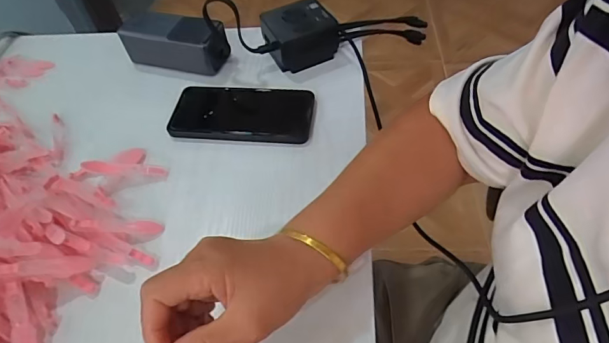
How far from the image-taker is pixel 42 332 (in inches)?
13.41

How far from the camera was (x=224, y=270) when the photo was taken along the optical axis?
25.7cm

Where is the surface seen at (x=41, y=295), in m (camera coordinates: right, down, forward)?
(-0.222, 0.104, 0.354)

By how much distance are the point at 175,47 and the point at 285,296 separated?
0.358m

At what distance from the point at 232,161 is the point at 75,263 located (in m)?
0.171

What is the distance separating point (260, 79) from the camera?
514mm

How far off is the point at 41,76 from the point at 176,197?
30.1 cm

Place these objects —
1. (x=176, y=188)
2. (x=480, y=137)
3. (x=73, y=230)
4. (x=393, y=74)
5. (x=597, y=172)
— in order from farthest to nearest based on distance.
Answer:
(x=393, y=74) → (x=176, y=188) → (x=73, y=230) → (x=480, y=137) → (x=597, y=172)

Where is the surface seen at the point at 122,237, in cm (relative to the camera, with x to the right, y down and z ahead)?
(-16.5, 6.0, 37.9)

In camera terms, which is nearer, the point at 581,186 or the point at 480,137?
the point at 581,186

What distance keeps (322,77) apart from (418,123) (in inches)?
7.09

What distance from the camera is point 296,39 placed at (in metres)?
0.481

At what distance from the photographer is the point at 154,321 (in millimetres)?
249

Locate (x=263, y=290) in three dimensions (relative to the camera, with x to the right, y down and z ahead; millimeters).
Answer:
(-26, 74, 262)

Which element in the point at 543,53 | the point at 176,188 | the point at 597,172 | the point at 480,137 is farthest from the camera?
the point at 176,188

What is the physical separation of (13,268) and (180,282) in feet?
0.598

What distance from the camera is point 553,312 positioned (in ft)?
0.792

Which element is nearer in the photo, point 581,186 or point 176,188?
point 581,186

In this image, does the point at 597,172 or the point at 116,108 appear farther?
the point at 116,108

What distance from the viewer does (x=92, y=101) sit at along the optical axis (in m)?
0.526

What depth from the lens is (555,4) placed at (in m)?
2.336

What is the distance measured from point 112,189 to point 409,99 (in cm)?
139.2

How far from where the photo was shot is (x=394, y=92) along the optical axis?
5.413 ft
